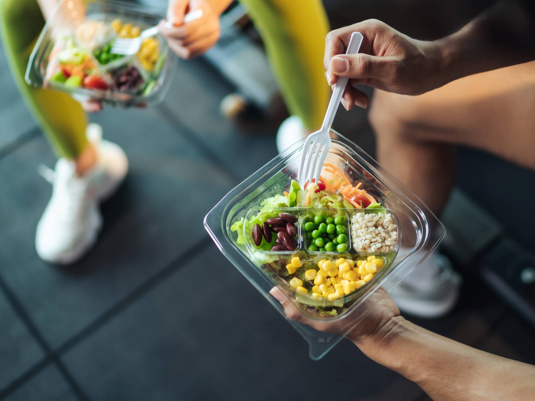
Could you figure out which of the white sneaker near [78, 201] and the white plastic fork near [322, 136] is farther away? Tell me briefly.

That's the white sneaker.

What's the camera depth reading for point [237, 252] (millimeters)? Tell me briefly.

It's about 525 millimetres away.

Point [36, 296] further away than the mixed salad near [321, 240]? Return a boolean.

true

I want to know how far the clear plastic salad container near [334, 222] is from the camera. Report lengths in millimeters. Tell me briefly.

Its depth is about 510 millimetres.

